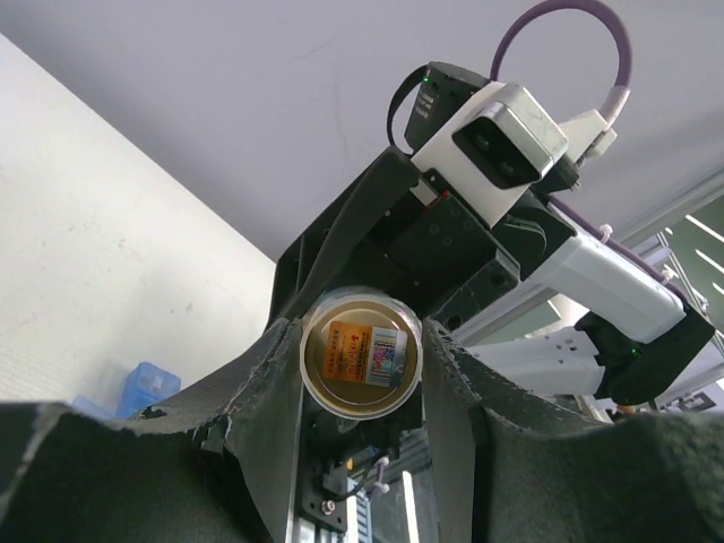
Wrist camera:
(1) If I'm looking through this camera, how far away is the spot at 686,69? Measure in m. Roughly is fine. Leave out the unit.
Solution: 0.59
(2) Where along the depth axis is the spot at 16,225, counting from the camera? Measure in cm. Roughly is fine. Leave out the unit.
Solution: 37
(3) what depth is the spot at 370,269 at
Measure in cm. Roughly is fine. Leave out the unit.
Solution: 26
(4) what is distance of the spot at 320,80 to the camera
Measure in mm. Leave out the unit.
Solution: 591
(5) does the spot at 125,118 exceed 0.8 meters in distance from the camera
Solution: No.
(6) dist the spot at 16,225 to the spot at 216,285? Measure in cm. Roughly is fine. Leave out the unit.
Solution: 21
